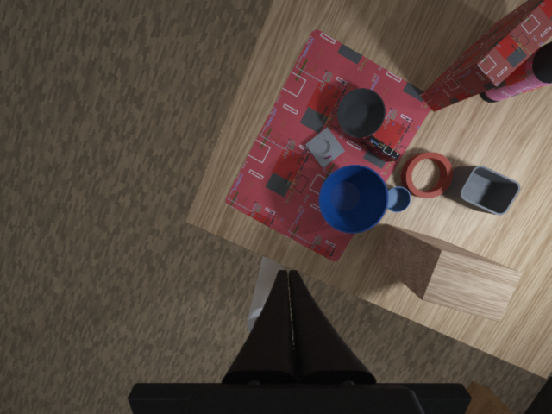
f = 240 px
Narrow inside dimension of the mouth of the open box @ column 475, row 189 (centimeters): 7 centimetres
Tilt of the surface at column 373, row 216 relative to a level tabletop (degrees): 70 deg
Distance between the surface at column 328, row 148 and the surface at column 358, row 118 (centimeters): 9 centimetres
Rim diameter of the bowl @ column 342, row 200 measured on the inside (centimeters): 13 centimetres
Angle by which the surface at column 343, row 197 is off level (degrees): 0 deg
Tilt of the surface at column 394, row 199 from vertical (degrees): 90 deg
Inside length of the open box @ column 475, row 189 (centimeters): 10 centimetres
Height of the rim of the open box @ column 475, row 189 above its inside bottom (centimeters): 5 centimetres
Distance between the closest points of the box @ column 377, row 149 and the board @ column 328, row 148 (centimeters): 4 centimetres
